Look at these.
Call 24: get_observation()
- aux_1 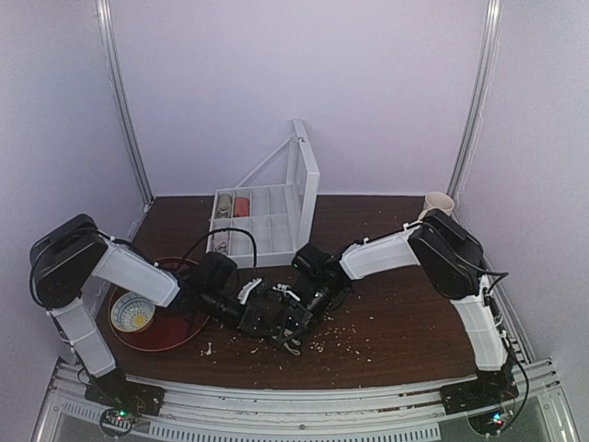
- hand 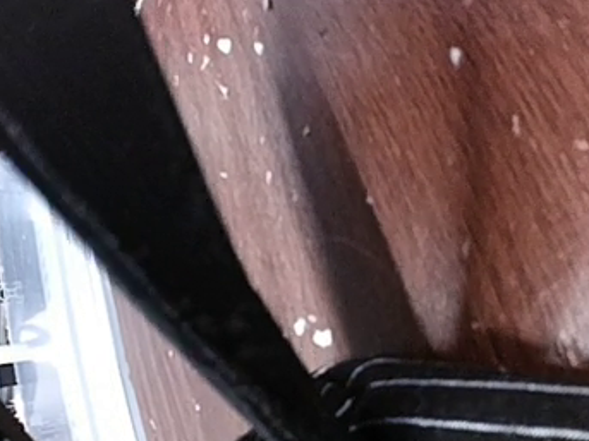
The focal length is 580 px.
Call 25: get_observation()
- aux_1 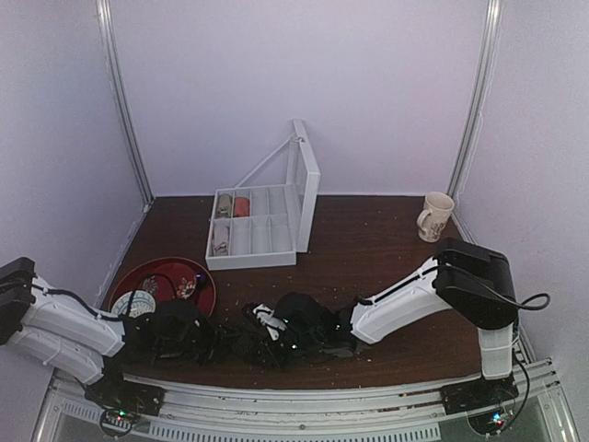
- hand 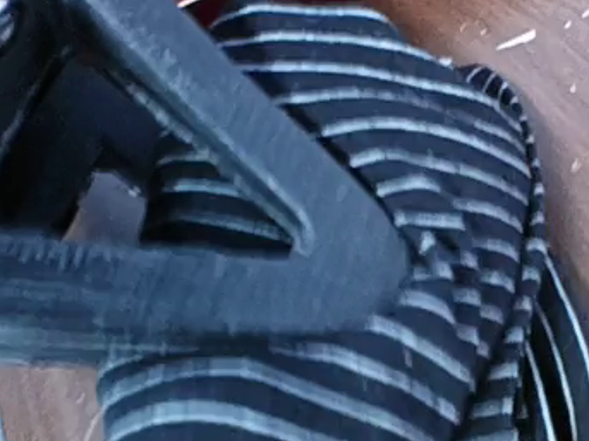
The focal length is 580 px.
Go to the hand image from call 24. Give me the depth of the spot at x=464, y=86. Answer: 7.0 centimeters
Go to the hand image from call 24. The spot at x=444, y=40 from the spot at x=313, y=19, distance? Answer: 3.0 centimeters
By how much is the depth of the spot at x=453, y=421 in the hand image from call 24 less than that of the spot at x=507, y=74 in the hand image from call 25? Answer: 5.6 centimeters
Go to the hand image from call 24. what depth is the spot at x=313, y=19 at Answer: 9.6 centimeters
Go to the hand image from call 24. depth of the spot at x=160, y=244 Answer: 5.3 centimeters
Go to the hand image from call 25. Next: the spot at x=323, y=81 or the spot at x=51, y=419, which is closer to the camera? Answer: the spot at x=323, y=81
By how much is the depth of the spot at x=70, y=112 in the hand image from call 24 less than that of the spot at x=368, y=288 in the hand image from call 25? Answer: 2.0 centimeters
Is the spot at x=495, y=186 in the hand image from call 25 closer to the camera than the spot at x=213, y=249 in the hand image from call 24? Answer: no
